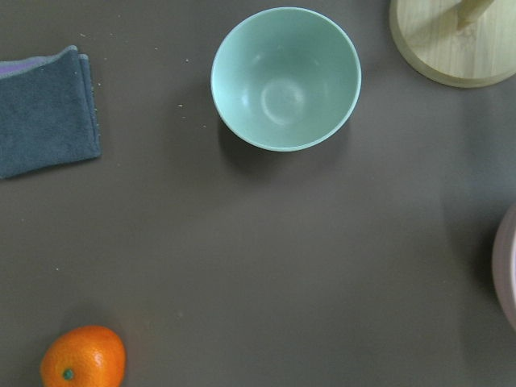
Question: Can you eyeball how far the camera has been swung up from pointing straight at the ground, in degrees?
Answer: 9 deg

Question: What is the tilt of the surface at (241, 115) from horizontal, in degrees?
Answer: 61 deg

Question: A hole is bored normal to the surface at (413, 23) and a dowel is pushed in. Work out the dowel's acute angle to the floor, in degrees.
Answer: 88 deg

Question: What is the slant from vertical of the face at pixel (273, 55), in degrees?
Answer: 42 deg

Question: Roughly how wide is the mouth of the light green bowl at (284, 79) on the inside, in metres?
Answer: 0.126 m

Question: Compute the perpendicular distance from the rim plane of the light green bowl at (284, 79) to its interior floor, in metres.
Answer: 0.053 m

